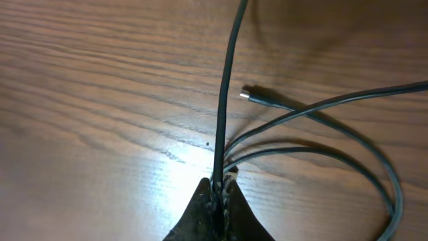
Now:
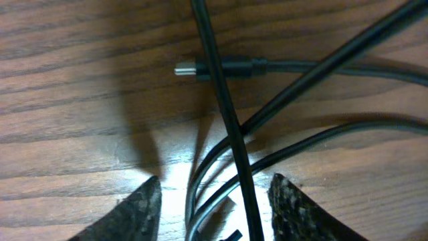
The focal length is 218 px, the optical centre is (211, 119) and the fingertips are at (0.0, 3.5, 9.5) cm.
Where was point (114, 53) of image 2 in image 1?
[218, 76]
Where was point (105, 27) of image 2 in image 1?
[219, 65]
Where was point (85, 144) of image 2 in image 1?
[183, 111]
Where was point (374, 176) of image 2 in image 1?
[325, 187]
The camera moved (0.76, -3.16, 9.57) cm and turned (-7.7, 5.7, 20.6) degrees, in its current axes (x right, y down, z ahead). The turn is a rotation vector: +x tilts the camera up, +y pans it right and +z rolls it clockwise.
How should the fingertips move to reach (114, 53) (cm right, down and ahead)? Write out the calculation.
Same point in image 1: (218, 76)
Lens distortion: small
Corrected for the turn = (218, 76) rotated by (7.7, -5.7, -20.6) degrees = (175, 49)
Parallax in x = 175 - 114 = 61 px
Pixels from centre = 175 - 211 = -36 px
Depth = (focal length * move right - pixels from centre * move ahead) / parallax = (218 * 0.76 - (-36) * 9.57) / 61 = (165.68 - (-344.52)) / 61 = 510.2 / 61 = 8.4 cm
Right of the camera = (x - centre x) * depth / focal length = (114 - 211) * 8.4 / 218 = -3.7 cm
Down from the camera = (y - centre y) * depth / focal length = (53 - 119) * 8.4 / 218 = -2.5 cm
From the fingertips = (right, down, depth) - fingertips = (-3.7, -2.5, 8.4) - (0.0, 3.5, 9.5) = (-3.7, -6.0, -1.1) cm
Between the fingers? no
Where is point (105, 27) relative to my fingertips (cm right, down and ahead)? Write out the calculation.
Same point in image 1: (219, 65)
Lens distortion: small
Corrected for the turn = (219, 65) rotated by (7.7, -5.7, -20.6) degrees = (172, 37)
Parallax in x = 172 - 105 = 67 px
Pixels from centre = 172 - 211 = -39 px
Depth = (focal length * move right - pixels from centre * move ahead) / parallax = (218 * 0.76 - (-39) * 9.57) / 67 = (165.68 - (-373.23)) / 67 = 538.91 / 67 = 8.0 cm
Right of the camera = (x - centre x) * depth / focal length = (105 - 211) * 8.0 / 218 = -3.9 cm
Down from the camera = (y - centre y) * depth / focal length = (27 - 119) * 8.0 / 218 = -3.4 cm
From the fingertips = (right, down, depth) - fingertips = (-3.9, -3.4, 8.0) - (0.0, 3.5, 9.5) = (-3.9, -6.9, -1.5) cm
Between the fingers? no
